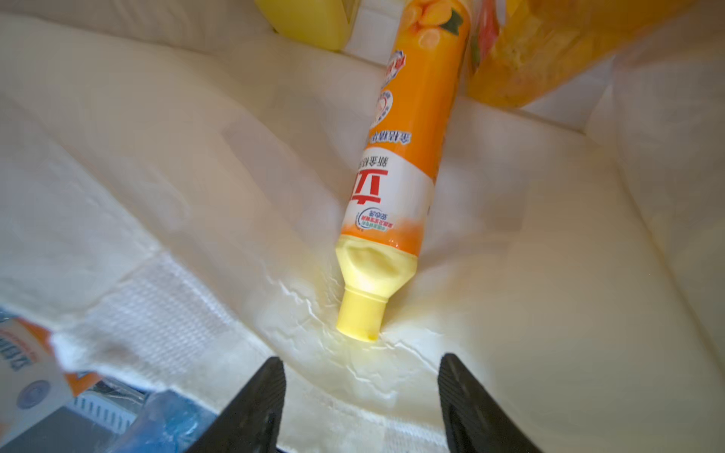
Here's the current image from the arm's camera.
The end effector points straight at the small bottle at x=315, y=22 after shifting 4 cm left and 13 cm up.
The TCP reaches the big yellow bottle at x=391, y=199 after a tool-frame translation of 2 cm right, 3 cm up and 8 cm forward.
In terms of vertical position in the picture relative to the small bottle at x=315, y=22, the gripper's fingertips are further down.
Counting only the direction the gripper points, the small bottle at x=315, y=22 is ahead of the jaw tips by 18 cm.
